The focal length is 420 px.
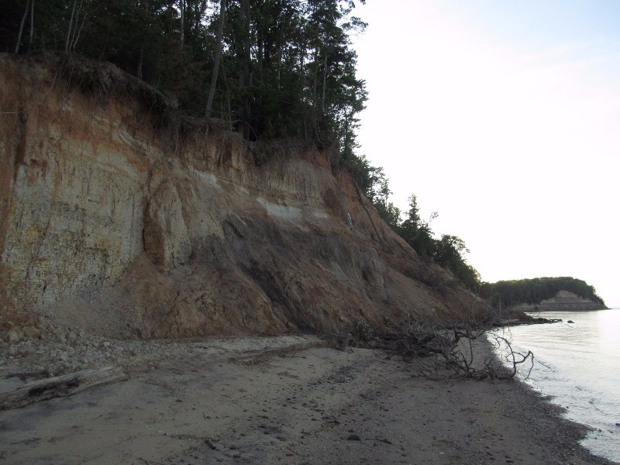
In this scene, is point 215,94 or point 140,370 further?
point 215,94

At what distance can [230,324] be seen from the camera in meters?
11.2

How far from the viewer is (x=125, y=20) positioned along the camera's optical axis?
14695mm

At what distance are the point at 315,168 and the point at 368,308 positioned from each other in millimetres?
8177

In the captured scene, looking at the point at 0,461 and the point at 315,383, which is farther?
the point at 315,383

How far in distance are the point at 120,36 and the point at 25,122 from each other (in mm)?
6952

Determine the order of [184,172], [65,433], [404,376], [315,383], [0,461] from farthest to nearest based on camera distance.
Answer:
1. [184,172]
2. [404,376]
3. [315,383]
4. [65,433]
5. [0,461]

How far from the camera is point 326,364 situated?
1048cm

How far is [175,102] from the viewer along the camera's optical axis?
1498 centimetres

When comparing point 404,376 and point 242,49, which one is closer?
point 404,376

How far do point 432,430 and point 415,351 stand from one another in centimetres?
636

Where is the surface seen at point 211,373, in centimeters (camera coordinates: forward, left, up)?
(768, 180, -258)

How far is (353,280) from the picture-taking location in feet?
61.6

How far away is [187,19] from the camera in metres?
20.8

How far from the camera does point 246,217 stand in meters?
15.2

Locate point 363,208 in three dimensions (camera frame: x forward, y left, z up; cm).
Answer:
(2700, -347, 152)

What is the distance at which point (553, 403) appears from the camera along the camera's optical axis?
29.4 feet

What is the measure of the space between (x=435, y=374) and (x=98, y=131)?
1072 centimetres

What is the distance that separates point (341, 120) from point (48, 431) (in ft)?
88.7

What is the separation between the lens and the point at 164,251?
1149 centimetres

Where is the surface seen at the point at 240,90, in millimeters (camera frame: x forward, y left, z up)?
(19953, 3301, 6767)

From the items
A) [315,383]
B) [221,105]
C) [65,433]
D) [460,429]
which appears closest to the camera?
[65,433]

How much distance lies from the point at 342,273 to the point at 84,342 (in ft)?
39.6
